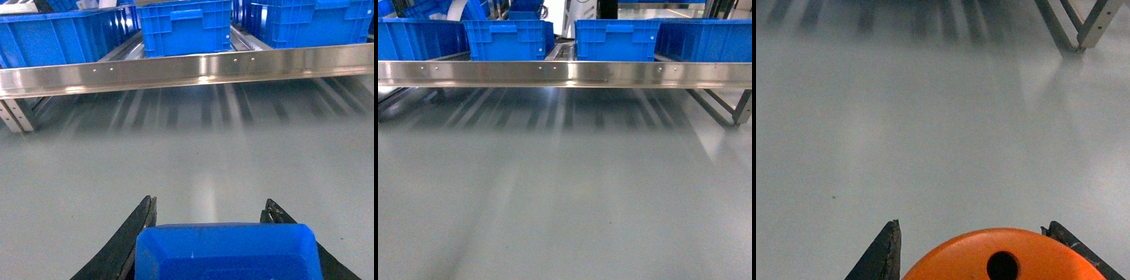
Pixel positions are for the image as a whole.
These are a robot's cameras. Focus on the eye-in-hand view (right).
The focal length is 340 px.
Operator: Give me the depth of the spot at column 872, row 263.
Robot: Roughly 76 mm from the viewpoint.
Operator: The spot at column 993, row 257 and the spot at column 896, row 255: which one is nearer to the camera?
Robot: I'd say the spot at column 993, row 257.
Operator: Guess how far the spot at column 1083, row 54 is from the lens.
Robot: Around 1239 mm.
